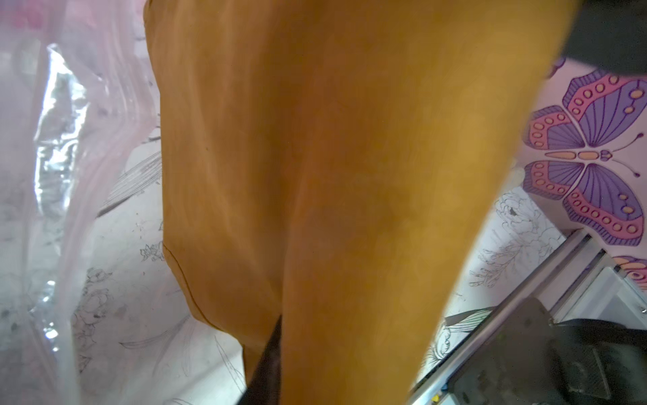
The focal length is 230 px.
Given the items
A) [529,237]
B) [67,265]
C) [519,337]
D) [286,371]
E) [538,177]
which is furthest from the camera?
[538,177]

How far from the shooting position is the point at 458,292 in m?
0.333

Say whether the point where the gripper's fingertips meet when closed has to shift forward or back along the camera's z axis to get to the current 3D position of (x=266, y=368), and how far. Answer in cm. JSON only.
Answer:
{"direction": "back", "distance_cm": 3.0}

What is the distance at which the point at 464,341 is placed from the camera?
0.304 m

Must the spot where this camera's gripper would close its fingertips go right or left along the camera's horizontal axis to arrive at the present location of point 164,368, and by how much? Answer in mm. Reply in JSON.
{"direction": "left", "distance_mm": 155}

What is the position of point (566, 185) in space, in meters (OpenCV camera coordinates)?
(0.471, -0.022, 0.418)

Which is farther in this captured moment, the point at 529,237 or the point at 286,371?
the point at 529,237

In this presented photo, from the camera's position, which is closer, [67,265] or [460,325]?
[67,265]

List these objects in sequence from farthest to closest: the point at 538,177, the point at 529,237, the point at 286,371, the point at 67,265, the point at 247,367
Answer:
1. the point at 538,177
2. the point at 529,237
3. the point at 67,265
4. the point at 247,367
5. the point at 286,371

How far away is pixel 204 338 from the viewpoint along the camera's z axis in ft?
0.831

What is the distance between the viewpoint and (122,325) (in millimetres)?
245

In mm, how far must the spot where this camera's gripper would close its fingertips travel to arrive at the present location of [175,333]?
234

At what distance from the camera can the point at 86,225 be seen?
0.277 meters

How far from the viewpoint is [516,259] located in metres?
0.374

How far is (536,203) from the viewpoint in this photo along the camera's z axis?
45.9cm

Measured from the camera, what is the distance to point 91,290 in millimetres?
252

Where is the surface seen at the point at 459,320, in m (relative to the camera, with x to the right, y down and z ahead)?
(0.206, 0.159, 0.315)

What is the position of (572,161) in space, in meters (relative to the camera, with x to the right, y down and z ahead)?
(0.461, -0.061, 0.401)

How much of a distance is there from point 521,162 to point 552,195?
0.077m

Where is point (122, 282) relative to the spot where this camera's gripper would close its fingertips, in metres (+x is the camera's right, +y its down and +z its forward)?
(-0.218, 0.041, 0.165)

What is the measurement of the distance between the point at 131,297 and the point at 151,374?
0.078 metres

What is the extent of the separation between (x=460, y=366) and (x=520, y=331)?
0.309 ft

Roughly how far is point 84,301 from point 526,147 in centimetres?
73.0

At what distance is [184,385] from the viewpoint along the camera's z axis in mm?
234

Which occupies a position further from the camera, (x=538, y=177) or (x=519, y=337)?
(x=538, y=177)

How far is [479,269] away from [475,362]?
126mm

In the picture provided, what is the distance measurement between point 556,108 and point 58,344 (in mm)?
758
